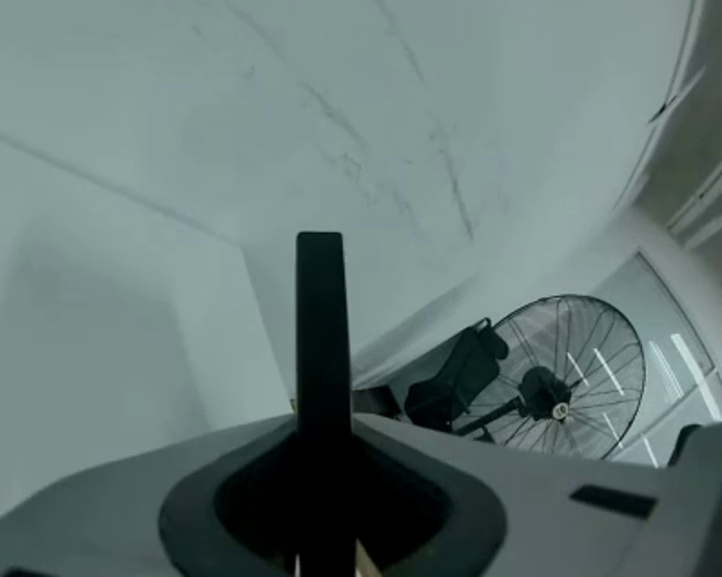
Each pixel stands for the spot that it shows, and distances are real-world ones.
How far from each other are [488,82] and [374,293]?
51.7 centimetres

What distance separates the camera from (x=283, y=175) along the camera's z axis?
0.306 m

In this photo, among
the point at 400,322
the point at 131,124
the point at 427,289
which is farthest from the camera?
the point at 400,322

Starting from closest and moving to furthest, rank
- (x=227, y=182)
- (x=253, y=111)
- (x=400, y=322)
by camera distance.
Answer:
(x=253, y=111)
(x=227, y=182)
(x=400, y=322)

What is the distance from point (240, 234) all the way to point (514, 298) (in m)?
2.138

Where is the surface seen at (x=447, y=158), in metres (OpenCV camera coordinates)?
(0.147, -0.213, 0.424)

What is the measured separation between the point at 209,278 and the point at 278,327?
360 millimetres

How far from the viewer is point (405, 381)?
2304 mm

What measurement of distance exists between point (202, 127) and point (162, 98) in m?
0.047

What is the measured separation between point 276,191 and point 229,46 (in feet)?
0.573

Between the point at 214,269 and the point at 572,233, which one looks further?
the point at 572,233

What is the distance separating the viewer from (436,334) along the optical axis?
1.622 m

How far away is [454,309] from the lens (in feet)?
4.293

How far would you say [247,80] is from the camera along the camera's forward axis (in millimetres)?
199

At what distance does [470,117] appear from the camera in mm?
370

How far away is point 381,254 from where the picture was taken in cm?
57.3

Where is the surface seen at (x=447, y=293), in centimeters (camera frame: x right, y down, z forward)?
(32.6, 1.8, 102.9)

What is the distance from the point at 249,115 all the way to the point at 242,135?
23mm

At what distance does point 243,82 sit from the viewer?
199mm

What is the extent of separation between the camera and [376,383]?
2.247 meters

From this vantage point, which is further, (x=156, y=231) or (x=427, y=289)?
(x=427, y=289)

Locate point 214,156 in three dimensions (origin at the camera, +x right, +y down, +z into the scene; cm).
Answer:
(-15.1, -13.9, 24.2)

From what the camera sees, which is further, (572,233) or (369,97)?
(572,233)
